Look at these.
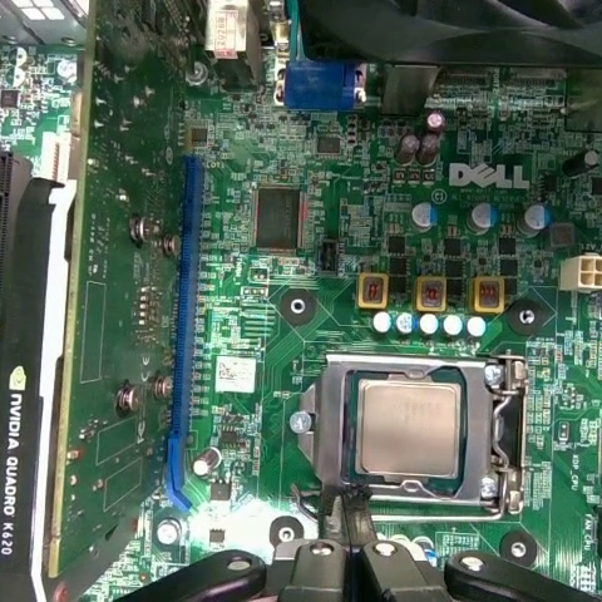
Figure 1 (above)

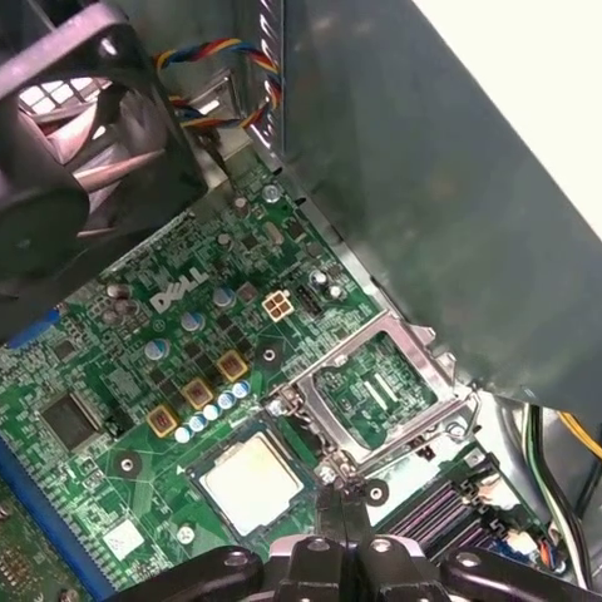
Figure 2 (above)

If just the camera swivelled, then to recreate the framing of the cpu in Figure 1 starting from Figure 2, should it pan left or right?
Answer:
left
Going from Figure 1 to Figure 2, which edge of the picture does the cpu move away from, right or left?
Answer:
right
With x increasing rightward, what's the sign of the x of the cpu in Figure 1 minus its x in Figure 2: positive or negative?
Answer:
positive
